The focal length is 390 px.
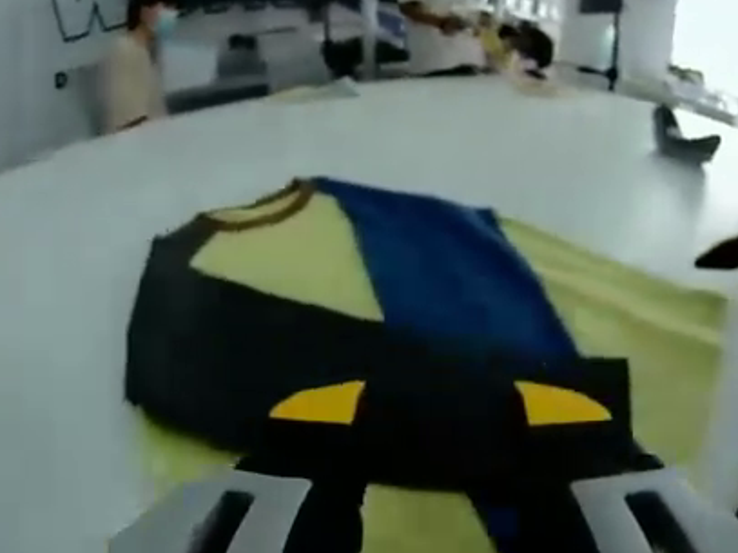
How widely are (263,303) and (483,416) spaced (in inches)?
6.50

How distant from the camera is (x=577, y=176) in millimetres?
471

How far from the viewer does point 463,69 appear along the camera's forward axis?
151.2 cm

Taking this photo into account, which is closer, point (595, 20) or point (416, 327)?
point (416, 327)

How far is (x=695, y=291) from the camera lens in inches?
9.31

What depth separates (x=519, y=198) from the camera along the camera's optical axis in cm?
41.0

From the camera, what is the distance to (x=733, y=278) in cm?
24.9

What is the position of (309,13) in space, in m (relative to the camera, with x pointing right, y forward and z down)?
(-0.560, 2.490, -2.000)

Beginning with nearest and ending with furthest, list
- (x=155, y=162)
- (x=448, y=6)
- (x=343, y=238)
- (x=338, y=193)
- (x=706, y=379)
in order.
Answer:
(x=706, y=379)
(x=343, y=238)
(x=338, y=193)
(x=155, y=162)
(x=448, y=6)

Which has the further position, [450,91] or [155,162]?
[450,91]

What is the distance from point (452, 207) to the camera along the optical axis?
0.36 meters

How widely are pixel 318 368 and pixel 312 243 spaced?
0.469ft

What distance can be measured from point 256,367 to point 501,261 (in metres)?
0.20

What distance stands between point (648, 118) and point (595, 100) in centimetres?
27.5

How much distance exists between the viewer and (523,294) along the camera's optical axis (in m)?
0.26

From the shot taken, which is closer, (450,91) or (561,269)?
(561,269)

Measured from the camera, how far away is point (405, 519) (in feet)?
0.48

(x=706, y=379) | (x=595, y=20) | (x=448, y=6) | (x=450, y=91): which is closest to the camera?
(x=706, y=379)

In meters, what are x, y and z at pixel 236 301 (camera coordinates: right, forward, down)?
(-0.097, 0.271, 0.020)

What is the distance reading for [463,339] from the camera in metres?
0.23

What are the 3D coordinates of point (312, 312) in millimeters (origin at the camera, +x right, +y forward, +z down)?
(-39, 262, 25)

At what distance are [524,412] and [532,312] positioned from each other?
174 millimetres

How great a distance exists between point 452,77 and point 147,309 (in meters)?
1.56
